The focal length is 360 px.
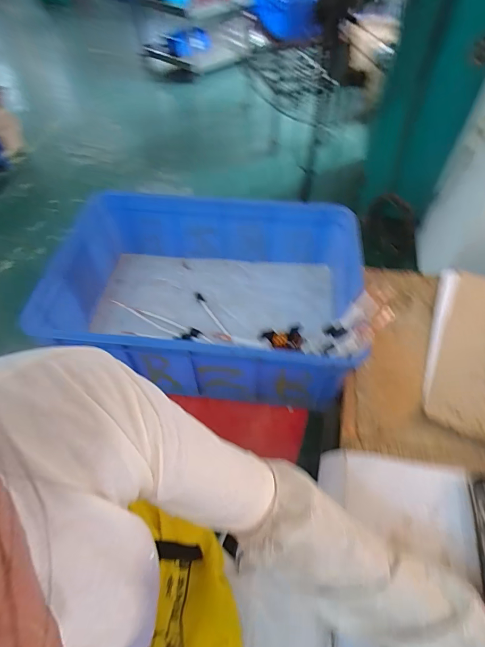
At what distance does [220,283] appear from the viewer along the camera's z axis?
0.933m

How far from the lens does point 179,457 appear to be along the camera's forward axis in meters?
0.287

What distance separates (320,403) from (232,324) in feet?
0.874

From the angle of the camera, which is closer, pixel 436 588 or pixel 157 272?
pixel 436 588

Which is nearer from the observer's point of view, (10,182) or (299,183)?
(10,182)

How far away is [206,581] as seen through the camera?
48.1cm

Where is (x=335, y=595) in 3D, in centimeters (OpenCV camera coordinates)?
(9.2, 26.8, 35.7)

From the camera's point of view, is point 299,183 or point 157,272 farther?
point 299,183

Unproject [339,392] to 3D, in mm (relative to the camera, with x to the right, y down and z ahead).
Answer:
(190, 136, 714)

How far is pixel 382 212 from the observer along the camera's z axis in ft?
6.306

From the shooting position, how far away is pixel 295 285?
3.001ft

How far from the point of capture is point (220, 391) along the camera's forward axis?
73.5 cm

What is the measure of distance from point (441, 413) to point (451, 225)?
1.185 metres

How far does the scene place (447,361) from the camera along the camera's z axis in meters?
0.788

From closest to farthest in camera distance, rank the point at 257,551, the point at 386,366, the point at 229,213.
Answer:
the point at 257,551 < the point at 386,366 < the point at 229,213

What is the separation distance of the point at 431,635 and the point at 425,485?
0.276 metres

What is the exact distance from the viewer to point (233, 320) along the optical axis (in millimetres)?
850

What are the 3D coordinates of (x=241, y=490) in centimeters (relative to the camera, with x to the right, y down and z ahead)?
(-0.1, 14.9, 32.3)

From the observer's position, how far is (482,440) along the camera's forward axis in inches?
25.12

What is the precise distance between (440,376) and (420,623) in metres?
0.539

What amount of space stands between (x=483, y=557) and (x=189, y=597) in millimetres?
417

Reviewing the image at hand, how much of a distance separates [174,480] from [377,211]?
77.59 inches

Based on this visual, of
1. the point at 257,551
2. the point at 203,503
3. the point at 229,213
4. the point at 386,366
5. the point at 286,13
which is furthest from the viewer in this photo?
the point at 286,13
